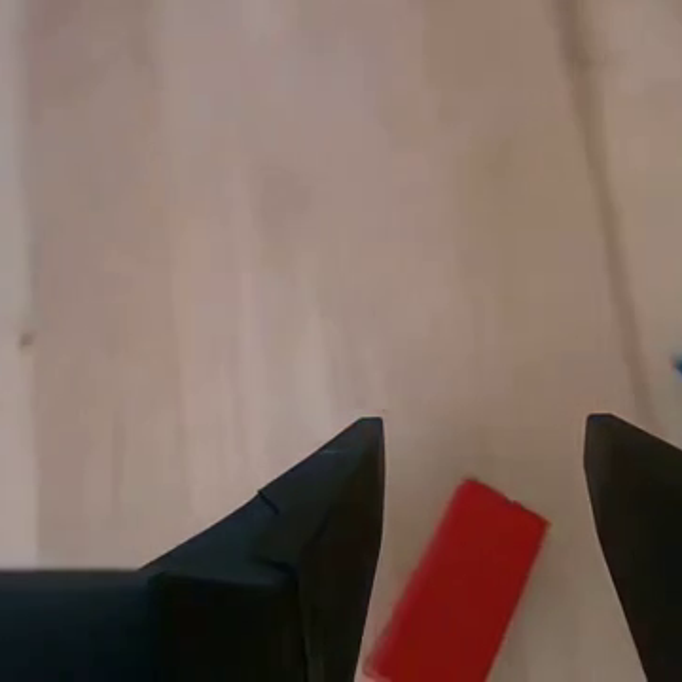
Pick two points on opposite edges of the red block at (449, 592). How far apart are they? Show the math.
Actual size ≈ 2.8 cm
Edge pixels: (413, 574), (508, 623)
Size in the image = √((508 − 413)² + (623 − 574)²) = 107 px
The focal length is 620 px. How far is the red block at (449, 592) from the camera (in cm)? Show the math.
Distance = focal length × actual size / size in the image = 620 × 2.8 / 107 = 16.2 cm
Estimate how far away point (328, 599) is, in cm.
7.0
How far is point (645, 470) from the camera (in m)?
0.08
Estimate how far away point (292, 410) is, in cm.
18.9
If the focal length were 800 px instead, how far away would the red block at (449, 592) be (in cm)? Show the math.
Distance = focal length × actual size / size in the image = 800 × 2.8 / 107 = 20.9 cm
